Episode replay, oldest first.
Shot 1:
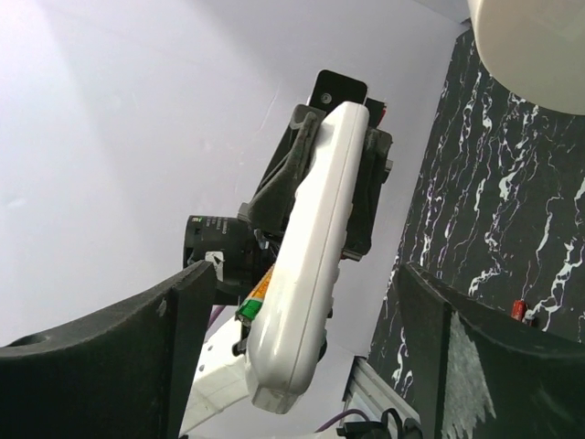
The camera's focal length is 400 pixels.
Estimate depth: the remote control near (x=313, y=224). 13.7 cm
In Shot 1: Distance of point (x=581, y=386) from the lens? 4.7 cm
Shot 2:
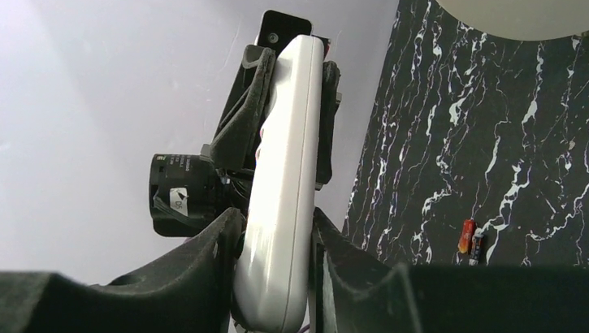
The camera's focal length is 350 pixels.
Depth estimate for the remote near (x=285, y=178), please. 11.6 cm
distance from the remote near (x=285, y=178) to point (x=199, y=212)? 19.3 cm
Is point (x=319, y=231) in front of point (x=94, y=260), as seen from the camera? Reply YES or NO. YES
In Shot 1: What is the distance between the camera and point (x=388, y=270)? 80.4 cm
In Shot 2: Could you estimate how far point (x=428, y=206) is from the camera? 54.3 cm
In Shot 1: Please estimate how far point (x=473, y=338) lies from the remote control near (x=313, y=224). 7.2 cm
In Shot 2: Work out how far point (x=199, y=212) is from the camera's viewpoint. 29.0 cm
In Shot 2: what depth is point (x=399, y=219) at 60.0 cm
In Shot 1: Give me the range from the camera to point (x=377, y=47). 78.7 cm
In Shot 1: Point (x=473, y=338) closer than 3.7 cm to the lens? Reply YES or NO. NO
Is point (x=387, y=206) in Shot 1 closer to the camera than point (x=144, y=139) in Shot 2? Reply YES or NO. NO
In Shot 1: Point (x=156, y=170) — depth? 71.1 cm
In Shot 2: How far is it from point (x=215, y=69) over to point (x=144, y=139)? 19.4 cm
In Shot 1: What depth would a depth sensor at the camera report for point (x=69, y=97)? 67.9 cm
